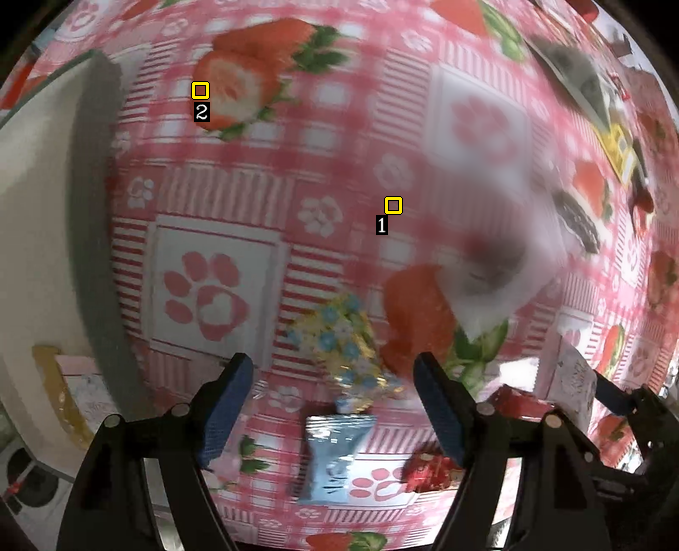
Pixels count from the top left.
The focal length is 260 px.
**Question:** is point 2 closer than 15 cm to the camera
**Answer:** yep

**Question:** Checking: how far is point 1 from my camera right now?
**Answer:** approx. 9.7 cm

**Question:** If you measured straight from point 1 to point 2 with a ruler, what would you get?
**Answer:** approx. 9.5 cm

